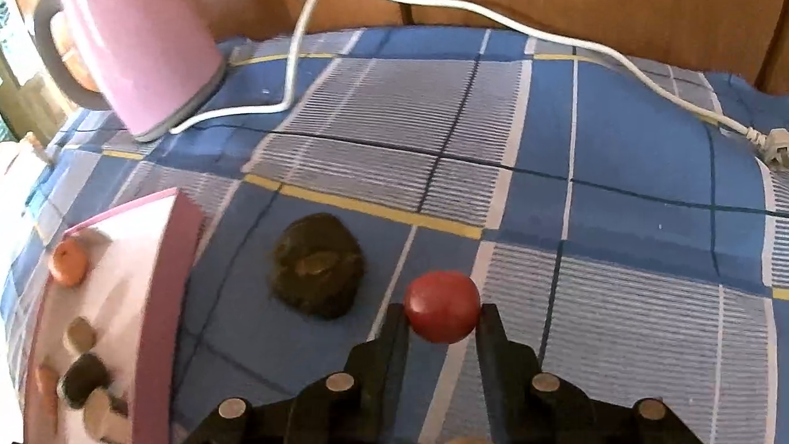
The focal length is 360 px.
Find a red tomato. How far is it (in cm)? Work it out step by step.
Pixel: (441, 302)
Edges: (404, 307), (480, 307)
Apparent span = 480 - 404 = 76 px
Physical span: about 2.4 cm
Distance = focal length * physical span / apparent span = 360 * 2.4 / 76 = 11.4 cm
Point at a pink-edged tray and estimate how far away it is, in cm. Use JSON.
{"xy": [141, 244], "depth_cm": 19.9}
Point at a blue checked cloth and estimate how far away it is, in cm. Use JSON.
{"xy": [630, 239], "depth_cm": 17.3}
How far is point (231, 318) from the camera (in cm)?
16.7
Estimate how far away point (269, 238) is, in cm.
19.6
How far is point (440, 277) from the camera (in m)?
0.11
